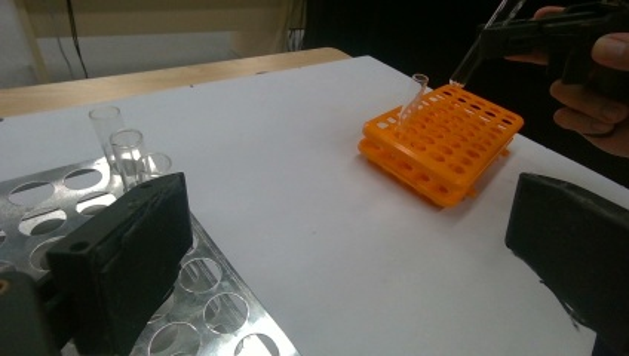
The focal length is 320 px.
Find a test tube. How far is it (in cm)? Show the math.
Pixel: (125, 138)
Edge pixels: (117, 162), (142, 155)
Span in the image = sqrt((142 - 117)**2 + (162 - 155)**2) = 26 px
Real span ~ 1.2 cm
Distance from the camera = focal length * real span / span in the image = 320 * 1.2 / 26 = 14.8 cm
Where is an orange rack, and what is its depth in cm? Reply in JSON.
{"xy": [435, 152], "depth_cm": 33.5}
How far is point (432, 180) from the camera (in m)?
0.340
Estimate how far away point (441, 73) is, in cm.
119.1
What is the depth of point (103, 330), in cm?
5.6
